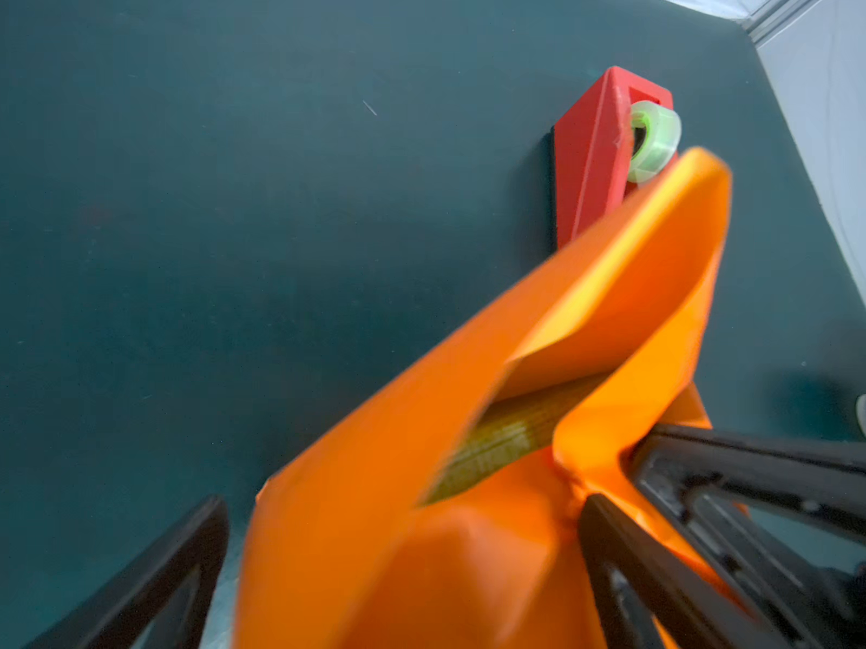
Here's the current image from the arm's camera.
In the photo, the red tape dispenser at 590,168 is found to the right of the gripper.
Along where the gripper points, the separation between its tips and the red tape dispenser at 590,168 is 22.1 cm.
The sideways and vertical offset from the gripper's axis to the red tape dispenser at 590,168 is 14.5 cm right and 5.7 cm up.
